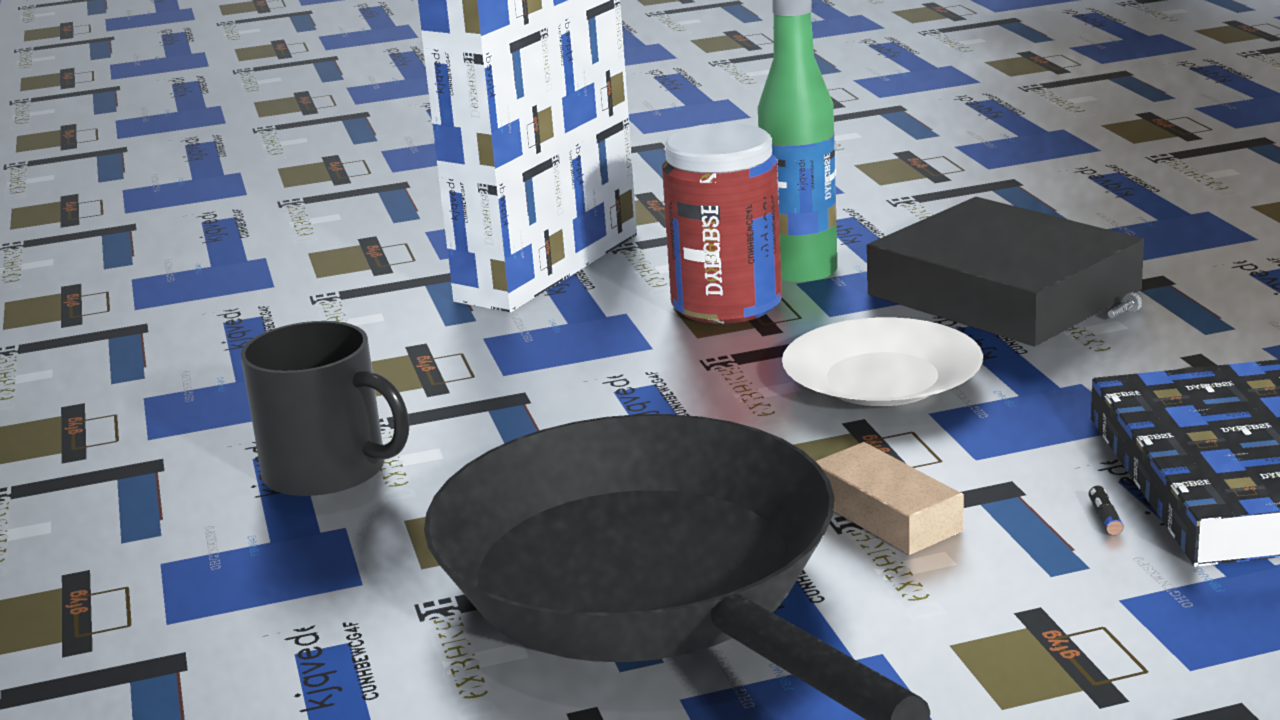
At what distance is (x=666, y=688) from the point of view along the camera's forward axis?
992 mm

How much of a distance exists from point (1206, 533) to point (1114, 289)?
0.38 metres

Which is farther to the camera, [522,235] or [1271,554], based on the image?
[522,235]

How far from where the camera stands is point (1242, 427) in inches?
45.38

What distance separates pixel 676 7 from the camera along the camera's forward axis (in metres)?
2.36

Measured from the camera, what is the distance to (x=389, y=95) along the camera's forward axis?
2079mm

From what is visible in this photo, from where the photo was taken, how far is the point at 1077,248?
55.40 inches

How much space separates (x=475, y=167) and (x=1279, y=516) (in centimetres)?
66.6

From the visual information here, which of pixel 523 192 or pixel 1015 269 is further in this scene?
pixel 523 192

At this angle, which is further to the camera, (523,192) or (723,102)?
(723,102)

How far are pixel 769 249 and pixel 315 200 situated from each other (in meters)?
0.54

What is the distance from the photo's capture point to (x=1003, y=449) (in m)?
1.21

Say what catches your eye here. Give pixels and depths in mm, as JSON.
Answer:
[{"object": "battery", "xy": [1105, 510], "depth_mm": 1112}, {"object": "box", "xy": [1005, 269], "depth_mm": 1379}]

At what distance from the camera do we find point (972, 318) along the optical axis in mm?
1390

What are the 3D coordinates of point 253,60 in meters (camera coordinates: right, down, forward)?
(-0.471, -0.365, 2.261)

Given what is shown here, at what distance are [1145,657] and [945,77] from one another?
43.66 inches

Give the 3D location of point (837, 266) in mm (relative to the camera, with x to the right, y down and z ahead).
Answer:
(162, -77, 1520)

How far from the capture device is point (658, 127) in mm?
1902
